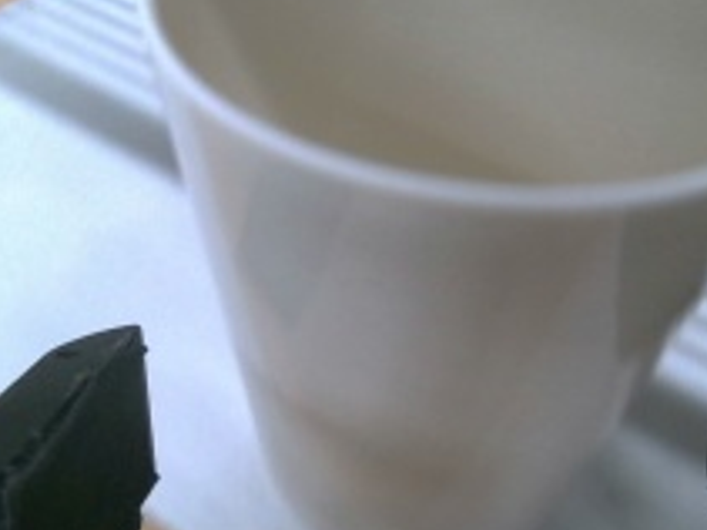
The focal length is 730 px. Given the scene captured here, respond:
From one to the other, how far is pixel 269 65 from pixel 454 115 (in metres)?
0.035

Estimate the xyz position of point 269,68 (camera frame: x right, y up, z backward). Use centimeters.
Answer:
(-1.2, 2.8, -10.8)

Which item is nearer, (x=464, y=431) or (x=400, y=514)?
(x=464, y=431)

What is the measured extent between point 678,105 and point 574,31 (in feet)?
0.063

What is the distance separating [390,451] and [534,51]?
63 mm

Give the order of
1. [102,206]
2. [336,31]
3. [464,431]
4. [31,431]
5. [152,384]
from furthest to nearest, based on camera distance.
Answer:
[102,206] → [152,384] → [336,31] → [464,431] → [31,431]

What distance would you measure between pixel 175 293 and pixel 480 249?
0.132m

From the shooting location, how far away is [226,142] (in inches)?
2.57

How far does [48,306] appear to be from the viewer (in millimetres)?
179

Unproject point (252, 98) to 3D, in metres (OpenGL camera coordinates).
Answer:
(-0.014, 0.024, -0.107)

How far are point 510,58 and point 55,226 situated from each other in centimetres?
13.5

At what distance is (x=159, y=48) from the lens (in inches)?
2.70

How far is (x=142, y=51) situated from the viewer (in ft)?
0.820

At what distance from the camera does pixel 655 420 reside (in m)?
0.158

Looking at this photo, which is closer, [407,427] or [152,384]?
[407,427]

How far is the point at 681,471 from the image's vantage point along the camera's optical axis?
15.0 cm

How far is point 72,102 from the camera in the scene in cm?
23.2

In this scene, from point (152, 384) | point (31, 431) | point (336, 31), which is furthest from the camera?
point (152, 384)

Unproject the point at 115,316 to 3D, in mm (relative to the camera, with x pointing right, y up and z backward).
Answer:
(-58, -13, -177)

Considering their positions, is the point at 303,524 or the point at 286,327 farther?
the point at 303,524

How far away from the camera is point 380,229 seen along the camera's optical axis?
0.062 metres

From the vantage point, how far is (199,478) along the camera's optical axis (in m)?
0.150

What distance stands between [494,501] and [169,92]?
0.247 feet
